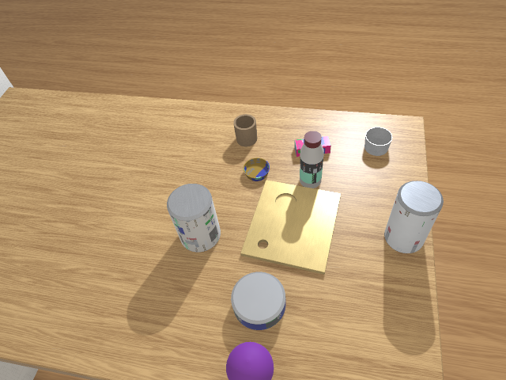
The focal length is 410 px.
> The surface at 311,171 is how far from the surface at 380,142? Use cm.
approx. 19.2 cm
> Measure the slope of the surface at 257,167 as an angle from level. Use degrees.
approx. 2°
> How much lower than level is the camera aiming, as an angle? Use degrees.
approx. 52°
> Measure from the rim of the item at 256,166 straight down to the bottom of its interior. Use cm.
approx. 1.1 cm
